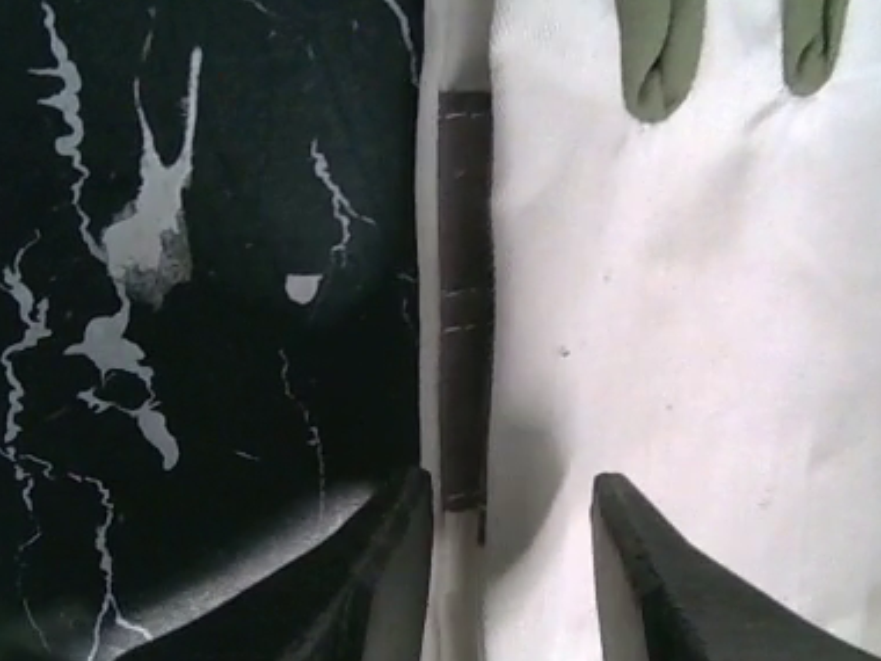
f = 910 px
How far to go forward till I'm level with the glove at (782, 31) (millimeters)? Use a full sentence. Projected onto the approach axis, the distance from the fingertips to the glove at (782, 31) comes to 70 millimeters.
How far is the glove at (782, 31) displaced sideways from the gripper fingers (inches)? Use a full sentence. The lateral shift required before the jaws line up with the glove at (782, 31) is 2 inches right.
